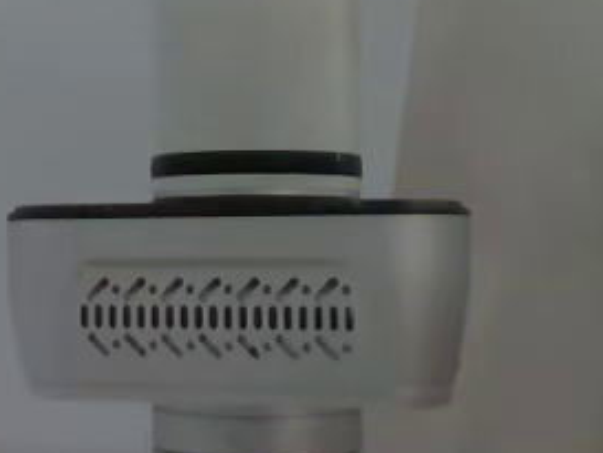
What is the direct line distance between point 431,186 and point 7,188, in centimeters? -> 105.1 cm
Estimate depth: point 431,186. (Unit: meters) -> 1.836 m
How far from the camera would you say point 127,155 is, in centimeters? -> 84.7 cm
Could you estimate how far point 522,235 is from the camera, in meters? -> 1.840 m
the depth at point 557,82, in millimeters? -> 1839 mm
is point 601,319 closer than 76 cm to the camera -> no
